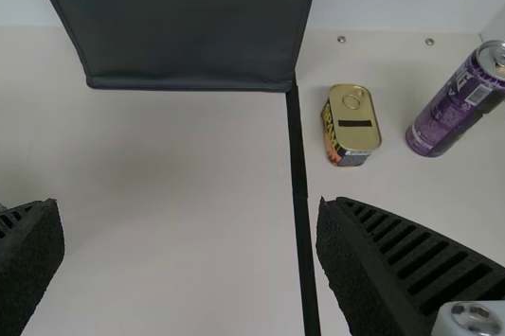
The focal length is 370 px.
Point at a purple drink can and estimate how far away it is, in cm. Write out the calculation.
Pixel: (486, 79)
Edge pixels: (449, 80), (481, 116)
Size in the image = sqrt((481 - 449)^2 + (116 - 80)^2) = 48 px
Actual size ≈ 5.2 cm
Depth = focal length * actual size / size in the image = 370 * 5.2 / 48 = 40.1 cm
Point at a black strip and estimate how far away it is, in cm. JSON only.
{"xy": [295, 126], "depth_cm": 51.6}
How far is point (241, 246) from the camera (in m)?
0.444
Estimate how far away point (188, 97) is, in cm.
53.4
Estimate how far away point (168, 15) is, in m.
0.426
